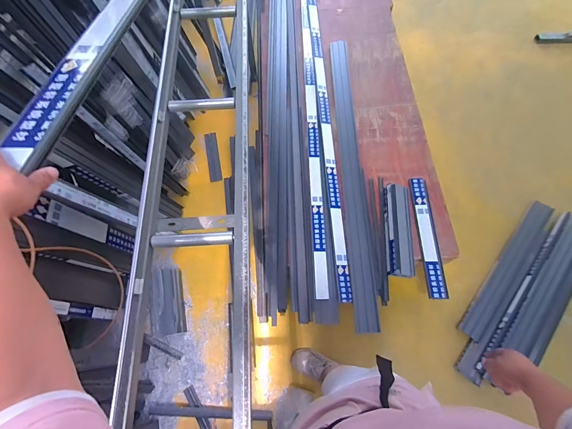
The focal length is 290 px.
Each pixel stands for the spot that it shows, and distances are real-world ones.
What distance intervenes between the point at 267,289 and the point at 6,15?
134.5 centimetres

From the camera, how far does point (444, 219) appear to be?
146.2 centimetres

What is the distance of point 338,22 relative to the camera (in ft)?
6.930

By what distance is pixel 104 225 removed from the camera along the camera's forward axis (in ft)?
4.382

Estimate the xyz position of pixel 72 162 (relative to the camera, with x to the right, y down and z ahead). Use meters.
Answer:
(-0.800, -0.194, 1.100)

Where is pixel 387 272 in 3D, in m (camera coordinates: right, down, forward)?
(0.459, 0.261, 1.325)

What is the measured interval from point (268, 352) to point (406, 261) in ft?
2.500

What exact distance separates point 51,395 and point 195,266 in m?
1.363

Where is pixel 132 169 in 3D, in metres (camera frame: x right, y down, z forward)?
(-0.761, -0.225, 1.460)

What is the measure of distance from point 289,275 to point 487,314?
95.9 centimetres

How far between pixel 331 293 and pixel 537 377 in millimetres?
804

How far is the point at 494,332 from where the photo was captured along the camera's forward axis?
1368mm

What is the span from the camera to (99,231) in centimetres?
130.8

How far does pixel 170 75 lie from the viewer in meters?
1.068

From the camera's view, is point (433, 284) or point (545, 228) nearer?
point (433, 284)

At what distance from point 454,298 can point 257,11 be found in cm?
240.5

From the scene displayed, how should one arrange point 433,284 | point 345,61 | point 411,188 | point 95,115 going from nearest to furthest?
point 95,115 → point 433,284 → point 411,188 → point 345,61

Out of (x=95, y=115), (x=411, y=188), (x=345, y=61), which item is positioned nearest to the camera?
(x=95, y=115)

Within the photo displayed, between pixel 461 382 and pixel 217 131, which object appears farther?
pixel 217 131

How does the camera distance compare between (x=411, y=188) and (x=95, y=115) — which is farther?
(x=411, y=188)

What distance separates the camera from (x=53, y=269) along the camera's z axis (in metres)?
1.080

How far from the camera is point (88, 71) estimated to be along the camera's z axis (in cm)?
54.8

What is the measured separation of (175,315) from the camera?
141.8 centimetres
